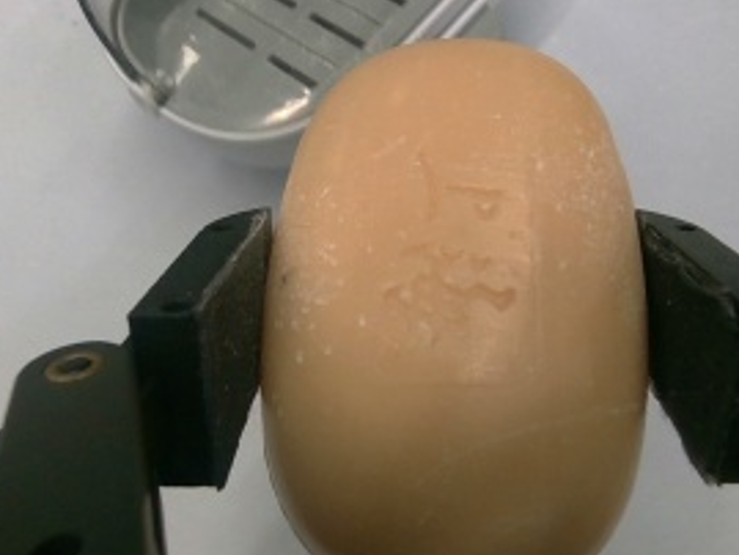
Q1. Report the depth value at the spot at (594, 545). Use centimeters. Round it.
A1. Approx. 8 centimeters

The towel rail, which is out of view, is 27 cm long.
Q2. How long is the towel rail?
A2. The towel rail is 27 cm long.

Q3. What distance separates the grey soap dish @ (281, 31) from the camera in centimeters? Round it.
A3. Approx. 16 centimeters

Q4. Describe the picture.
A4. A gripper with black jaws holds a rounded orange-tan bar of soap above a pale surface, with a grey slotted dish behind it.

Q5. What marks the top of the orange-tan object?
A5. It has faint, worn indented markings that look like old lettering.

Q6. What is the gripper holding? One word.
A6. Soap

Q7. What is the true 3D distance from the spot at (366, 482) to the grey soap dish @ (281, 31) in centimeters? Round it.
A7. Approx. 13 centimeters

